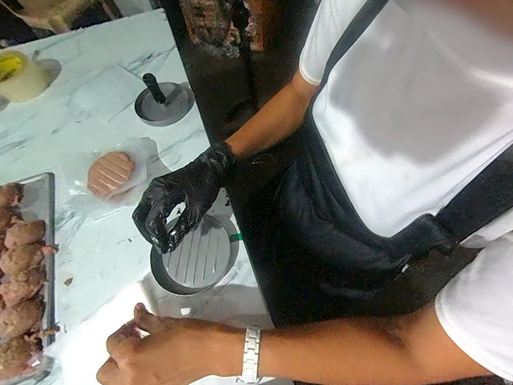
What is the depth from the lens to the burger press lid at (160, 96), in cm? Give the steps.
Edges: (138, 95), (189, 111)
Real size across the view: about 10.9 cm
Apparent size = sqrt((189 - 138)^2 + (111 - 95)^2) = 53 px
Focal length: about 220 px
Distance from the camera = focal length * real size / apparent size = 220 * 10.9 / 53 = 45.2 cm
